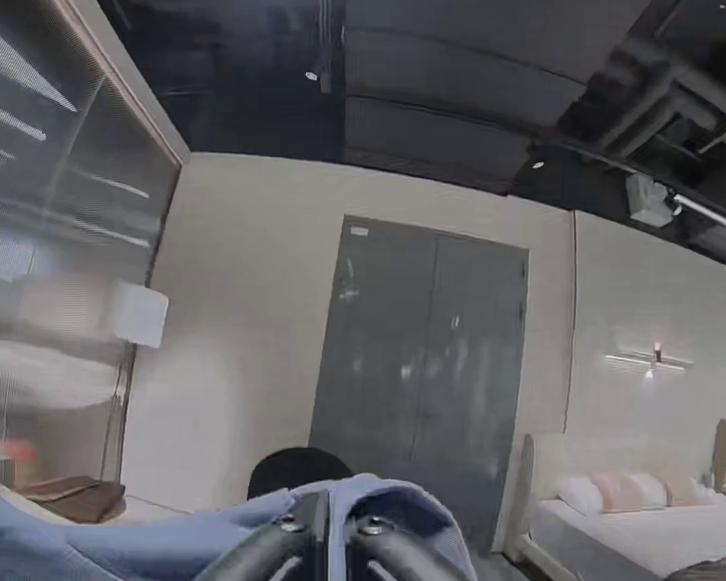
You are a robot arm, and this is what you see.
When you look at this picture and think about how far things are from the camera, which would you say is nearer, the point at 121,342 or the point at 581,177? the point at 121,342
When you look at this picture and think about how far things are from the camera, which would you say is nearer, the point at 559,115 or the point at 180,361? the point at 559,115
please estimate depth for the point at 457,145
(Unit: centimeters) 249 cm
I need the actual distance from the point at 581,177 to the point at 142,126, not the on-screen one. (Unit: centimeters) 353 cm
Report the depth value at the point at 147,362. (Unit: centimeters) 239 cm
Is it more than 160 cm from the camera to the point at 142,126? yes
